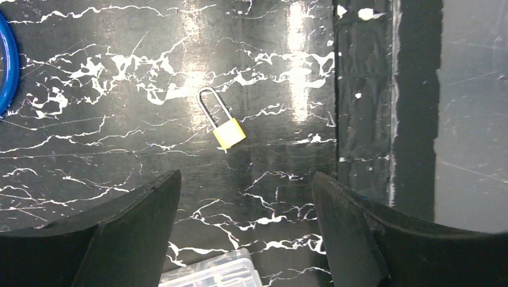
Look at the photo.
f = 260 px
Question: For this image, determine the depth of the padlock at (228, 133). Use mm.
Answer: 367 mm.

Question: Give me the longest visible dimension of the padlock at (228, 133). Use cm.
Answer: 9.1 cm.

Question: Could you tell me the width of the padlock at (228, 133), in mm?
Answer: 30 mm.

